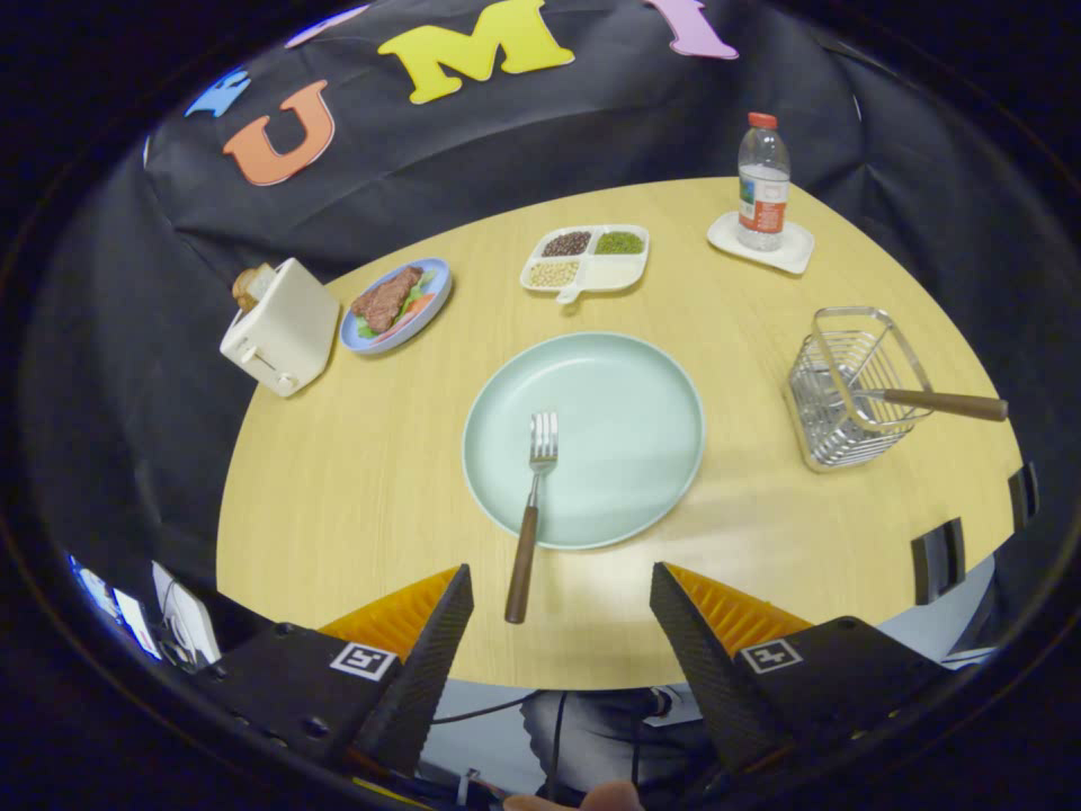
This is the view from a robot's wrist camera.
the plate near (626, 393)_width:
20 cm.
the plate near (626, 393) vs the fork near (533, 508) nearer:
The fork.
